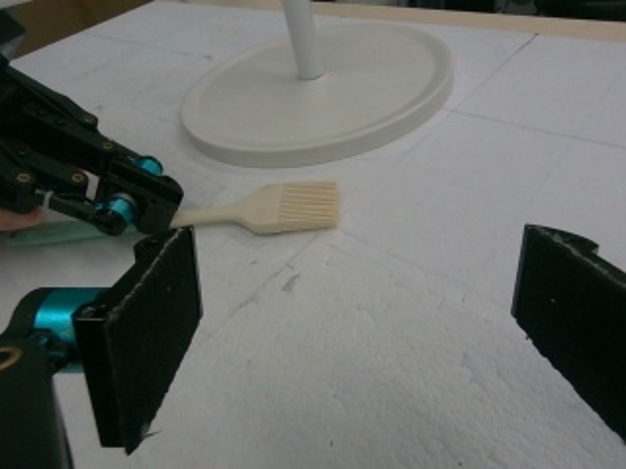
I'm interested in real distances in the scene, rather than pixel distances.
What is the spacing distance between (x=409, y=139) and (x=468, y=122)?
0.039 m

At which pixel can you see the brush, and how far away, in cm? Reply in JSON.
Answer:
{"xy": [276, 208], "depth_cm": 22.4}

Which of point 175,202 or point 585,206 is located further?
point 175,202

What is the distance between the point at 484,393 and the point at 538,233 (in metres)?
0.075

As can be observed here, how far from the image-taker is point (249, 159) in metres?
0.266

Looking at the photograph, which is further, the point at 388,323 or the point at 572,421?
the point at 388,323

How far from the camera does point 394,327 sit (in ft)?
0.545

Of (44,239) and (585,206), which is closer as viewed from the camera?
(585,206)

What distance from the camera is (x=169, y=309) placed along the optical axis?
8.5cm

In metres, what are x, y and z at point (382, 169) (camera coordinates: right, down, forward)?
(0.040, -0.037, 0.243)

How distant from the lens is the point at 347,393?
150 mm

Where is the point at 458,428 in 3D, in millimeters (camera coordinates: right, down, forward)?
(46, 62, 134)

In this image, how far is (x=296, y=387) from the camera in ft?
0.509

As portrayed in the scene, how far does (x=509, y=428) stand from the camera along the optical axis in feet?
0.432

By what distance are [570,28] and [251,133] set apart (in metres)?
0.267

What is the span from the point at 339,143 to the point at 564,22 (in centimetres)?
23.9

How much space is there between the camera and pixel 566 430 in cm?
12.8

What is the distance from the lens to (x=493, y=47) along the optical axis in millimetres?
331
